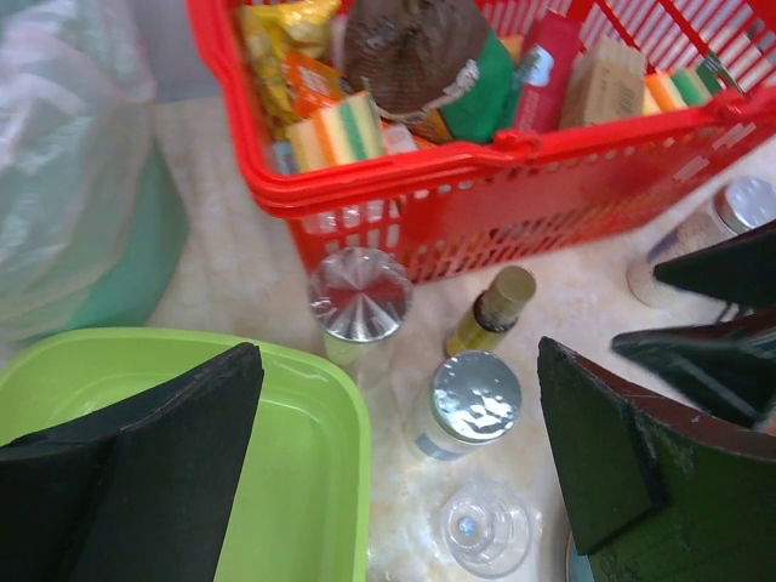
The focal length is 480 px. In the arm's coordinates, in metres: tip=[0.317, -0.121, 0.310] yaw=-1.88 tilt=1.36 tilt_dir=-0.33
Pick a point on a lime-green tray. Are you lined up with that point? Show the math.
Lime-green tray: pixel (289, 461)
Where the gripper would land if lowered vertically: (369, 456)
Error right in the image: about -0.064 m
Error up in the image: about 0.006 m
Image right, in the arm's axes = (cos(yaw), sin(yaw)) = (cos(-1.88), sin(-1.88)) = (-0.304, -0.953)
Image up, in the arm's axes = (-sin(yaw), cos(yaw)) = (0.953, -0.304)
Move = error right * image right + error up * image up = -0.064 * (-0.304, -0.953) + 0.006 * (0.953, -0.304) = (0.025, 0.059) m
New position = tip + move = (0.317, -0.121) + (0.025, 0.059) = (0.342, -0.062) m
Length of the move = sqrt(0.025^2 + 0.059^2) = 0.064 m
Lined up (within 0.02 m)? 0.064 >= 0.02, so no
